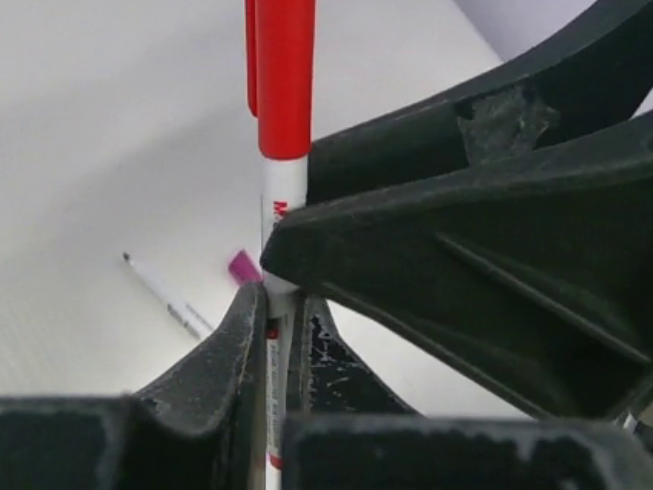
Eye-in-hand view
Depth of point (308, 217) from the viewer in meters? ~0.122 metres
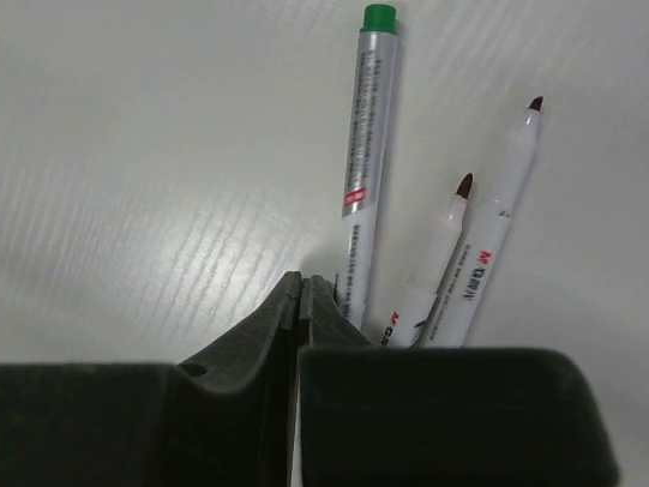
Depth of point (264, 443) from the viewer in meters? ~0.061 metres
